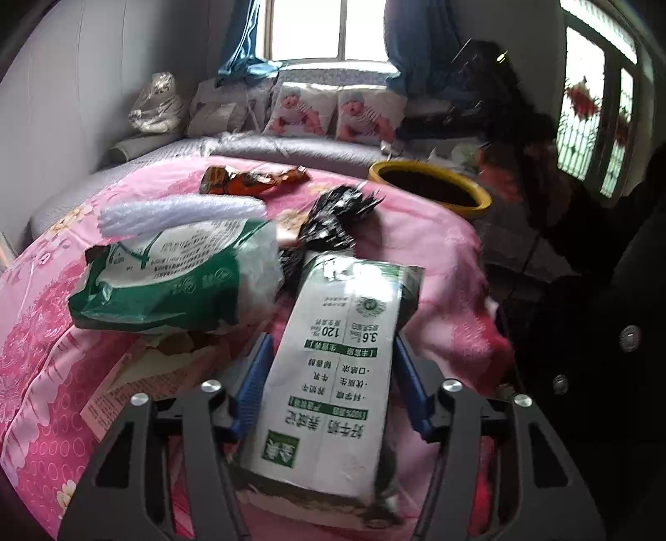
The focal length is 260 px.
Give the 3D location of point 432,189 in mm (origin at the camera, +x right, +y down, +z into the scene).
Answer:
(253, -204, 596)

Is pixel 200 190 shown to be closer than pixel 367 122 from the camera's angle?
Yes

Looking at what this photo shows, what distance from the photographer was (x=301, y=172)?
1.123ft

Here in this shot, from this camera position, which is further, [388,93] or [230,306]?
[388,93]

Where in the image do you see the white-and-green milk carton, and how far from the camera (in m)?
(333, 366), 0.102 m

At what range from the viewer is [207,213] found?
0.183 m

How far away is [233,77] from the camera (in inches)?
54.20

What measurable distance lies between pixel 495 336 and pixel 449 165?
922mm

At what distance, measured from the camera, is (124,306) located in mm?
106

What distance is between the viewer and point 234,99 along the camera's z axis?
1442 millimetres

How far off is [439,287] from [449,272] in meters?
0.027

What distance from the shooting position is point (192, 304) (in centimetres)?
11.6

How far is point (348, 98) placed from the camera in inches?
47.22

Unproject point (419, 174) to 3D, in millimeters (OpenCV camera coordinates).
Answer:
(222, -246, 597)

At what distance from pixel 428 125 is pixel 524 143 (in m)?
0.102

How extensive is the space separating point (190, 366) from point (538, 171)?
0.341 meters

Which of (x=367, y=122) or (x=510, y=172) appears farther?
(x=367, y=122)

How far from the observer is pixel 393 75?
3.578 feet
